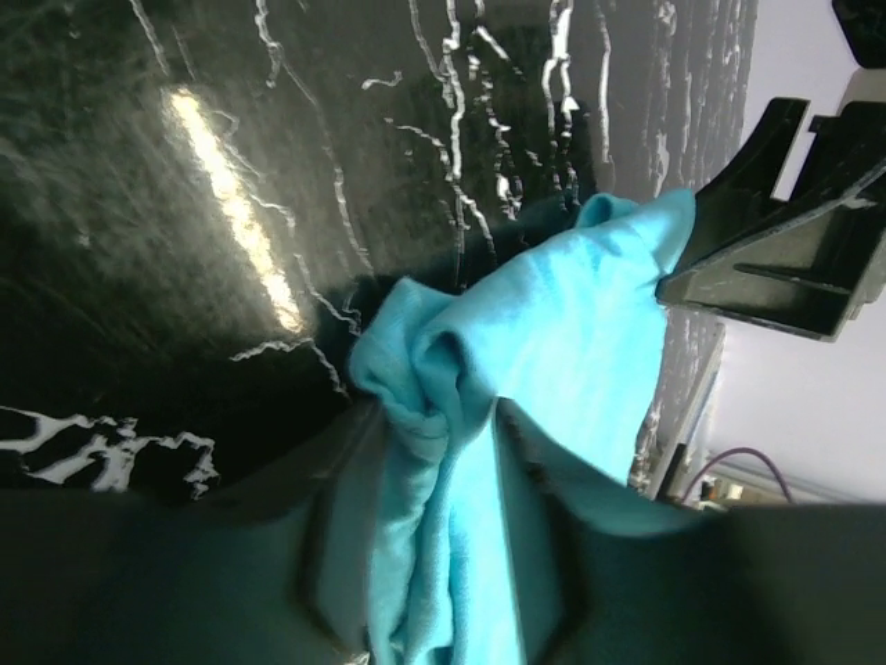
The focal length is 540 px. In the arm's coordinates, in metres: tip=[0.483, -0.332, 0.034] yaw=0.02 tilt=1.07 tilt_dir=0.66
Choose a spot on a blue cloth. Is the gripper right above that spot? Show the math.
Blue cloth: pixel (558, 333)
Spot straight below the gripper: (438, 407)
Gap right in the picture ≈ 0.053 m
Gap up in the picture ≈ 0.011 m
Picture right, in the arm's axes = (cos(yaw), sin(yaw)) = (cos(0.02), sin(0.02)) = (1.000, 0.020)
Picture up, in the arm's axes = (-sin(yaw), cos(yaw)) = (-0.020, 1.000)
Move = gap right × picture right + gap up × picture up = 0.053 × (1.000, 0.020) + 0.011 × (-0.020, 1.000) = (0.053, 0.012) m
New position = tip + move = (0.483, -0.332) + (0.053, 0.012) = (0.536, -0.320) m
Length of the move = √(0.053² + 0.012²) = 0.054 m
Lined up (within 0.02 m)? 0.054 ≥ 0.02, so no
